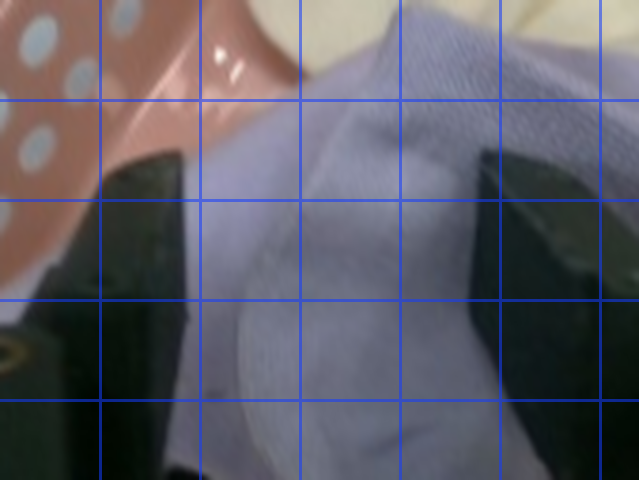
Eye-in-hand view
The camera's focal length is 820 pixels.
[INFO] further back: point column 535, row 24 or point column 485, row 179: Point column 535, row 24
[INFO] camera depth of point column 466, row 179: 10.9 centimeters
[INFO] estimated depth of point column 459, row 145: 10.8 centimeters
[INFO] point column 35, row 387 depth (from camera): 6.5 centimeters
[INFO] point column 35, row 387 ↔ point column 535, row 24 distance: 10.8 centimeters
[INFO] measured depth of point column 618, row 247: 8.0 centimeters
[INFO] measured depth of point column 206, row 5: 16.1 centimeters
